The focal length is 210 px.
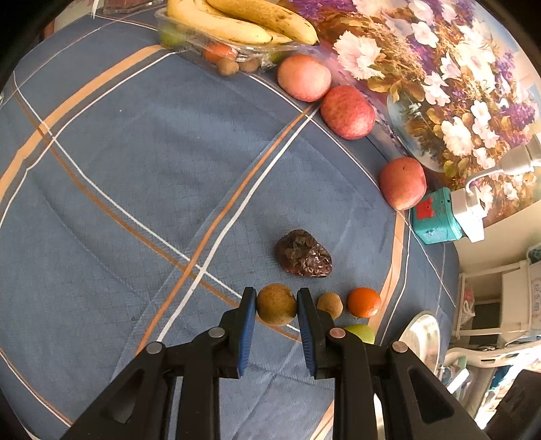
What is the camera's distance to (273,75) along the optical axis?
21.9cm

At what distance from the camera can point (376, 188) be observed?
0.262 meters

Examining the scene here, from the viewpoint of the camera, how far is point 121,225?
122mm

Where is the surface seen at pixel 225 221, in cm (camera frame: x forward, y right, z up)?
(16.0, -3.8, 1.3)

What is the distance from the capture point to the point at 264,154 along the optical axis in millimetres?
188

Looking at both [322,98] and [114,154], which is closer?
[114,154]

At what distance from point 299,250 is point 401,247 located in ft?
0.648

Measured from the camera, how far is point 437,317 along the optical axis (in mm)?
318

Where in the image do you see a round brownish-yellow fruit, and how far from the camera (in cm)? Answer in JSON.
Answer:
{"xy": [276, 305], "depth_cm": 10.1}

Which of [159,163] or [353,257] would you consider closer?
[159,163]

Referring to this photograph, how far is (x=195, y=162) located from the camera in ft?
0.514

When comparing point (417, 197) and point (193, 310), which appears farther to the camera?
point (417, 197)

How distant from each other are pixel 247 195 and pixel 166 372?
14.5 cm

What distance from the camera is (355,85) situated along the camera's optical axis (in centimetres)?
23.1

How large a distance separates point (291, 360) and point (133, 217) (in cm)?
17.6

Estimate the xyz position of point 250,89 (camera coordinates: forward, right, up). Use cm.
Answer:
(19.7, -2.7, 17.3)

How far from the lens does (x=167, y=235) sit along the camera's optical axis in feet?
0.452

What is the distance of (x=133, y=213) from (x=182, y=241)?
44 mm
